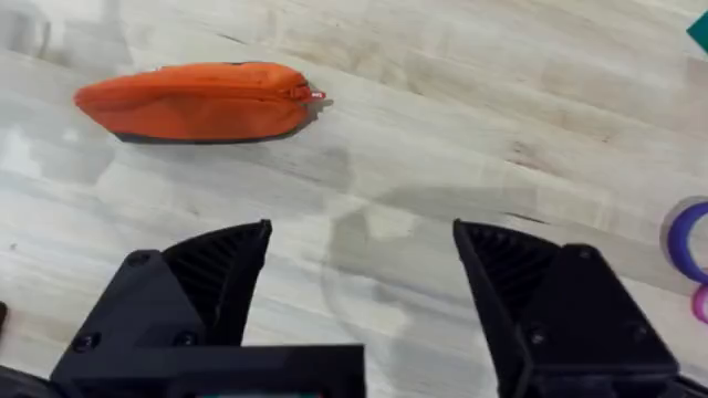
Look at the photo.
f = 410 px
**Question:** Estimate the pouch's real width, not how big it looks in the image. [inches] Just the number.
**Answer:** 3.3

